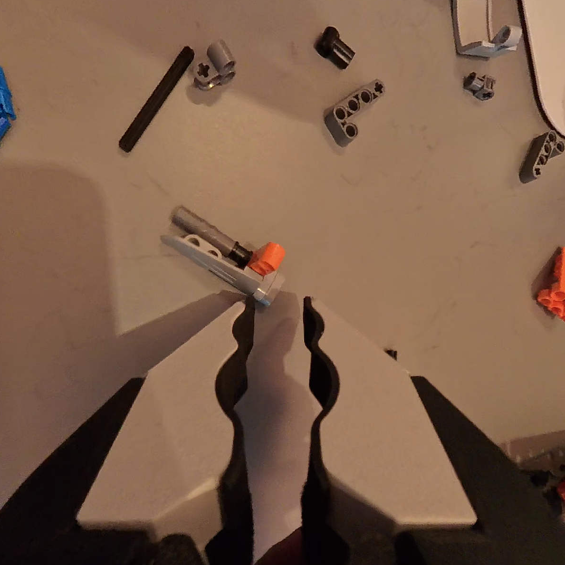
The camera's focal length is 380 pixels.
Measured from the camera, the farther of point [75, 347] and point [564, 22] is point [564, 22].
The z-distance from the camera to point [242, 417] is 14.8 cm.
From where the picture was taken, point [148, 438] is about 7.3 cm away.
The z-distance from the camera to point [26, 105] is 13.7 cm.
